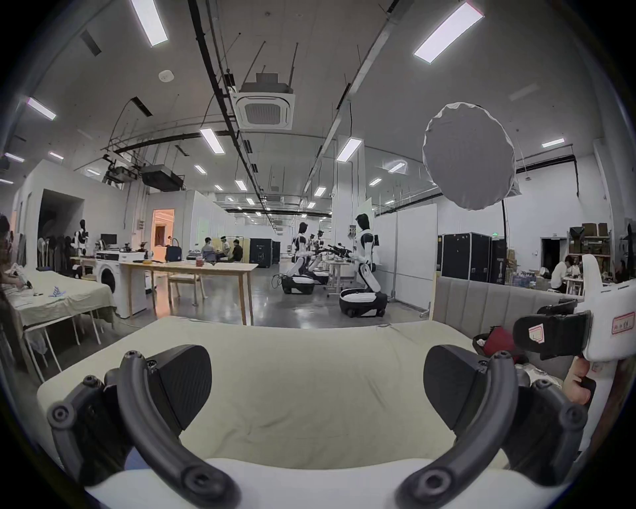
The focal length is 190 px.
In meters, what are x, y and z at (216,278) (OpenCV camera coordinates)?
(-3.082, 0.715, 5.171)

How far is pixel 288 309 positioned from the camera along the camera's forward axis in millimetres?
2928

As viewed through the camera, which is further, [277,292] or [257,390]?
[277,292]

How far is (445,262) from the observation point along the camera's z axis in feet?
12.827

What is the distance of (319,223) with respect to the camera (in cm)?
807.0

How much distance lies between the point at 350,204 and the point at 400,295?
3.796 meters

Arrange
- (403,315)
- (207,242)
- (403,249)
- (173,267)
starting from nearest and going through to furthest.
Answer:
(173,267), (403,315), (403,249), (207,242)

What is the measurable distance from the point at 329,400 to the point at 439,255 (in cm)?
471.8

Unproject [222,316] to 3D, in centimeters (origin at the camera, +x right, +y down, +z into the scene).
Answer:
(-135.2, 85.8, 234.3)

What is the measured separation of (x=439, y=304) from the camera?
116.9cm

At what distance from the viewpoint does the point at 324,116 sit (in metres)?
4.626

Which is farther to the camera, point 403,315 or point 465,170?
point 403,315

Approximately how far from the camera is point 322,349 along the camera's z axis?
882 mm

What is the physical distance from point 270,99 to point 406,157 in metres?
6.638

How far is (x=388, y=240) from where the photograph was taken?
3700mm

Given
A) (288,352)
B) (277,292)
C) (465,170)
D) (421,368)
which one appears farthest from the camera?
(277,292)

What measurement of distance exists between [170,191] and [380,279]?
25.779 ft

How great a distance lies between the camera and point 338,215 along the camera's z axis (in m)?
6.096

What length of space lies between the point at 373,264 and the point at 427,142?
193.1cm

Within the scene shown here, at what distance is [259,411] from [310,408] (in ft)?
0.525

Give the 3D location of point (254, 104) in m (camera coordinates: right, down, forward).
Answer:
(-1.018, -2.399, 2.254)

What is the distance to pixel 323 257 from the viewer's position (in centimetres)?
515.9

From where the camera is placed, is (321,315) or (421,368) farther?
(321,315)
